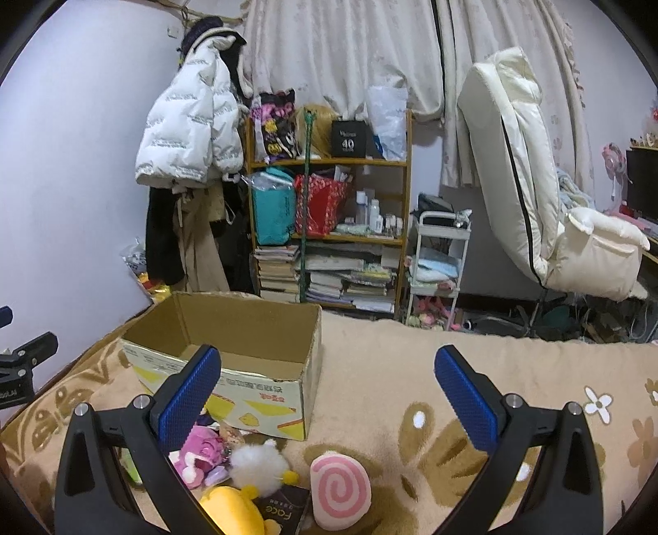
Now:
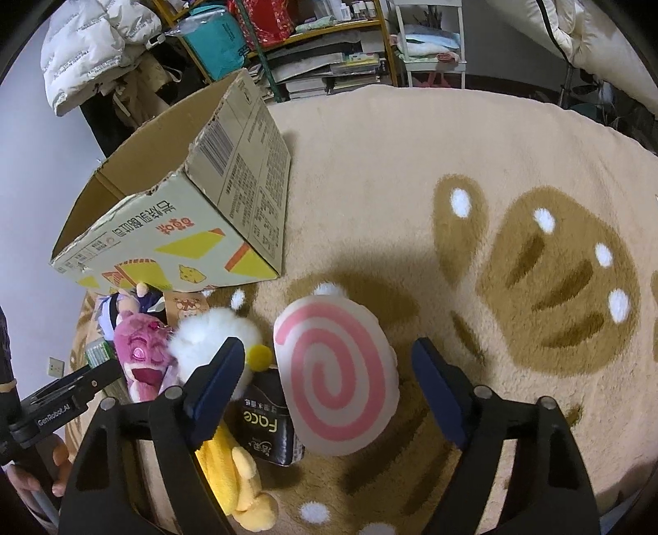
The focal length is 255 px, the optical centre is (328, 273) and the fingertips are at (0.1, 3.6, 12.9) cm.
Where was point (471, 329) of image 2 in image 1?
[411, 484]
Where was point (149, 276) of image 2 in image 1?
[215, 407]
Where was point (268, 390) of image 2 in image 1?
[289, 496]
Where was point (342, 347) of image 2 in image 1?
[348, 478]
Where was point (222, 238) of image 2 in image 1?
[292, 413]
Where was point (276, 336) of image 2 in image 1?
[313, 467]
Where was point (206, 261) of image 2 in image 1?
[269, 418]
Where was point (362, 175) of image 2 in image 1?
[364, 392]
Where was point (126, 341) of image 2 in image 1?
[200, 441]
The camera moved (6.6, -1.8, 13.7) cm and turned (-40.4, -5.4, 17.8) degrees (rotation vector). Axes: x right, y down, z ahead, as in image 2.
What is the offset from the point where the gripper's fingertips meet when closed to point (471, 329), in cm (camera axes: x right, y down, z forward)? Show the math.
Match in image 1: (411, 484)
Lens distortion: too large to triangulate
Depth: about 14.0 cm
Right of the camera: about 9.1 cm
Down from the camera: about 3.5 cm
From the fingertips = (right, down, depth) - fingertips = (9.1, 3.5, 14.0) - (0.1, 3.6, 12.9) = (9.0, -0.1, 1.1) cm
Between the fingers? no
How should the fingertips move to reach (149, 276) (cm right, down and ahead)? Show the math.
Match in image 1: (215, 407)
Lens distortion: too large to triangulate
Depth: about 17.2 cm
Right of the camera: about -14.7 cm
Down from the camera: about 0.3 cm
From the fingertips = (right, down, depth) - fingertips = (-14.7, 0.3, 17.2) - (0.1, 3.6, 12.9) = (-14.8, -3.3, 4.3) cm
Between the fingers? no
